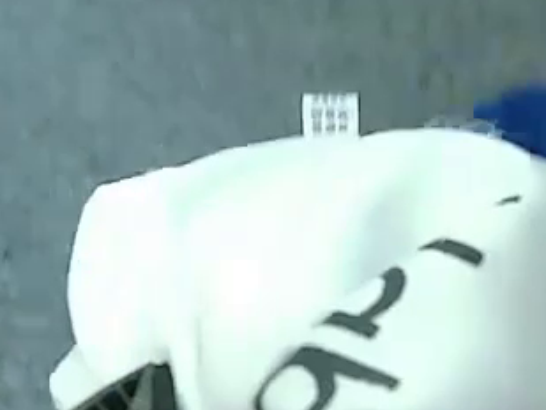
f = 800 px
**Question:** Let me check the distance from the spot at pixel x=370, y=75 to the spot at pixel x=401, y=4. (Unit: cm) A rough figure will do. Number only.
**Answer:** 4

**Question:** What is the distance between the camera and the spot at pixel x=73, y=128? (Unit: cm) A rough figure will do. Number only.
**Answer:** 36

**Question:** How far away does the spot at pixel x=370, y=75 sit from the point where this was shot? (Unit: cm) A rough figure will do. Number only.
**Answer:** 36

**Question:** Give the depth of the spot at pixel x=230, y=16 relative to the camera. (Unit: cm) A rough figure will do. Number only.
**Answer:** 37

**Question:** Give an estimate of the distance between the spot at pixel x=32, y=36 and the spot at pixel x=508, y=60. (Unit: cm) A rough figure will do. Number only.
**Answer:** 22

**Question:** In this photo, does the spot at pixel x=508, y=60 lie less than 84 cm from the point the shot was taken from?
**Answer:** yes

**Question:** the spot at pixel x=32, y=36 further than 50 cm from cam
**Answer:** no

